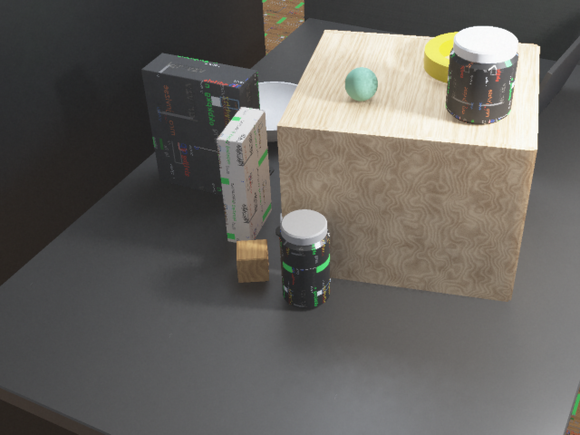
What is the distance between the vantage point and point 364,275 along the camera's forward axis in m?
1.122

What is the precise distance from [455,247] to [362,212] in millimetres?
130

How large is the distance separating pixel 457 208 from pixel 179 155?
483mm

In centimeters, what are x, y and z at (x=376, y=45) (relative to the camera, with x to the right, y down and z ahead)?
(12.5, -24.9, 117.3)

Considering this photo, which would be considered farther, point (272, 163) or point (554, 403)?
point (272, 163)

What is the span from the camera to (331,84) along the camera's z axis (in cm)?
108.6

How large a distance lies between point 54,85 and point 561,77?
2.793ft

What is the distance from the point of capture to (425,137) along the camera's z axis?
97.2cm

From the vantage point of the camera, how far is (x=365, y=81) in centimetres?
101.8

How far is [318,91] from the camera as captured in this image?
107.2 centimetres

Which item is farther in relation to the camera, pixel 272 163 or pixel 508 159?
pixel 272 163

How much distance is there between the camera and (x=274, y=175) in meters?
1.346

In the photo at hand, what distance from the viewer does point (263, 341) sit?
1.048 metres

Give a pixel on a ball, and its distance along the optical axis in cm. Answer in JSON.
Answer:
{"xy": [361, 83], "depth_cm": 101.8}

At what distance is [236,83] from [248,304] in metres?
0.321

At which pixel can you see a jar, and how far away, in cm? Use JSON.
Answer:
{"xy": [304, 258], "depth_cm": 103.0}

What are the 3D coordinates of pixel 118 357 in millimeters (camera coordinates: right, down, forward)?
(-219, 179, 1035)

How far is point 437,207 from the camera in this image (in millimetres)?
1022
